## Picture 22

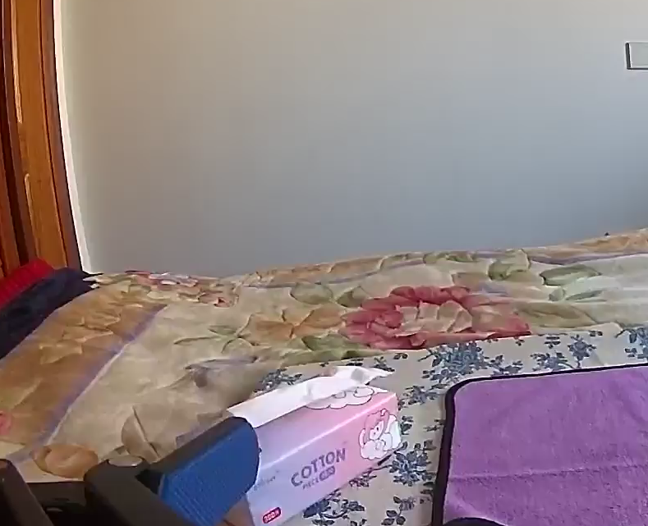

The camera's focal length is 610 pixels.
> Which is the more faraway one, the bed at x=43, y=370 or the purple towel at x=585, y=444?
bed
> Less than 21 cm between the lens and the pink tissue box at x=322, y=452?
Nope.
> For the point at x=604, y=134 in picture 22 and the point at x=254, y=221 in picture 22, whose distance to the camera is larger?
point at x=254, y=221 in picture 22
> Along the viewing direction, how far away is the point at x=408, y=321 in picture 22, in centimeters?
88
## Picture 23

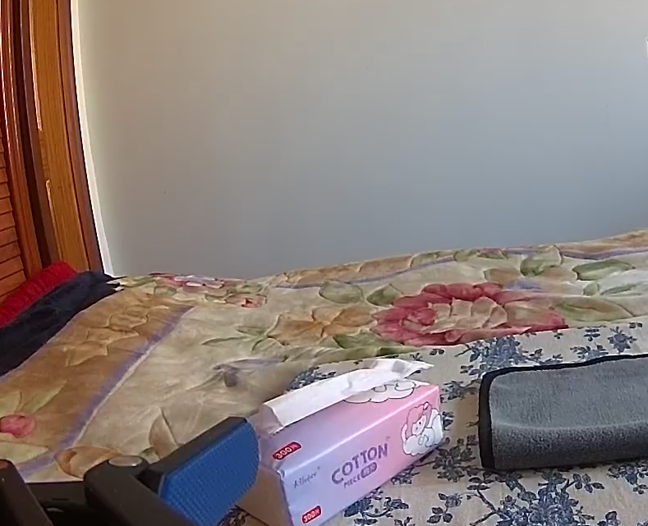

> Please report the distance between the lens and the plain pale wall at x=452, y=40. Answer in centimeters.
171
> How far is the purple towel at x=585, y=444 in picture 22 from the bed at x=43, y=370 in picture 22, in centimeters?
65
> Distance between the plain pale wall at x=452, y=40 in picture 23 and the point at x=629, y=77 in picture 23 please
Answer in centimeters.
55
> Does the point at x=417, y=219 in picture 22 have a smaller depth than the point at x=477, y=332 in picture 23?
Nope.
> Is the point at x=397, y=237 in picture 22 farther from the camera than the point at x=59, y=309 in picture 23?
Yep.
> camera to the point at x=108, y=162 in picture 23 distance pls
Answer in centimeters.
204
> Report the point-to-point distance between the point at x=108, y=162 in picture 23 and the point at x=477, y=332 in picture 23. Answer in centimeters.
165
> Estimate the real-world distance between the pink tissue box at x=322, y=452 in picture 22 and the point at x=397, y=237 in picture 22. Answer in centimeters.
151
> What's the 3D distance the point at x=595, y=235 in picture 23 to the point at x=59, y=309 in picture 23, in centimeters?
152
